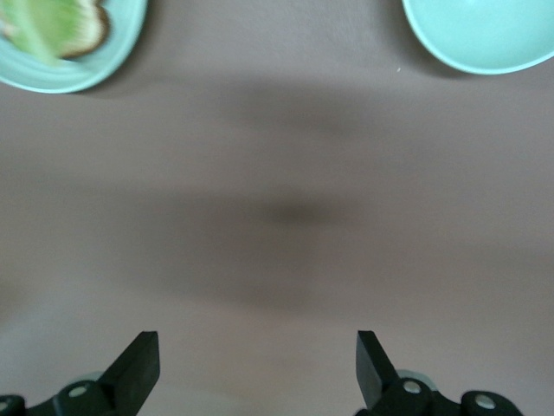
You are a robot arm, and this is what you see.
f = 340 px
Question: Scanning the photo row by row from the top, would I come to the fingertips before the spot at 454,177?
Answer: No.

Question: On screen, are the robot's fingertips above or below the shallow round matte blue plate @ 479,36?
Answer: The robot's fingertips appear below the shallow round matte blue plate @ 479,36 in the image.

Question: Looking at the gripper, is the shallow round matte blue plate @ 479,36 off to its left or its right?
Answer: Confirmed: right.

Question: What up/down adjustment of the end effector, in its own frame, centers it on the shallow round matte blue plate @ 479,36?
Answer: Move 18.5 cm up.

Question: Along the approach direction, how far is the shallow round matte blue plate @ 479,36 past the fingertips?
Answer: Still 10.2 cm.

